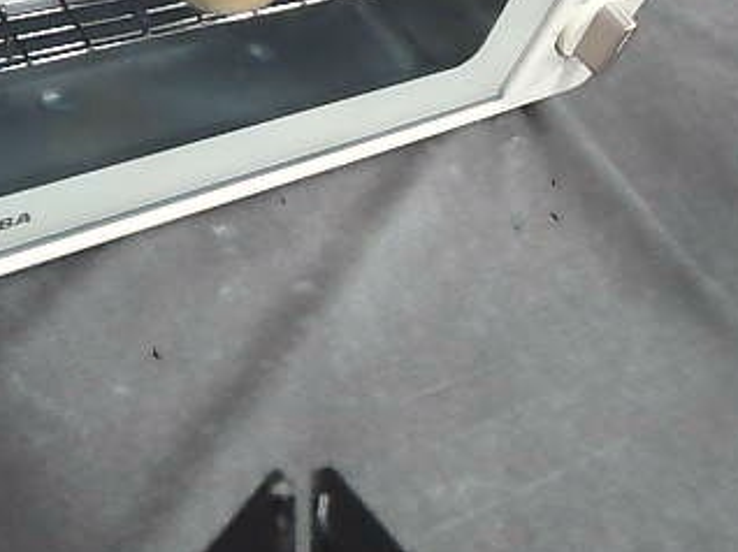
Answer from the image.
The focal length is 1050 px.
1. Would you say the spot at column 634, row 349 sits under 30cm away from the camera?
nope
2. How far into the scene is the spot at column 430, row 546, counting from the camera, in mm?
Estimated at 396mm.
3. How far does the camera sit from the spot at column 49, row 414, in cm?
Approximately 37.6cm.
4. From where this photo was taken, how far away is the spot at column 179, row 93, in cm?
Approximately 44.7cm.
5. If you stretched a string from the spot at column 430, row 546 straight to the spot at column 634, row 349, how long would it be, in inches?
About 5.8in.
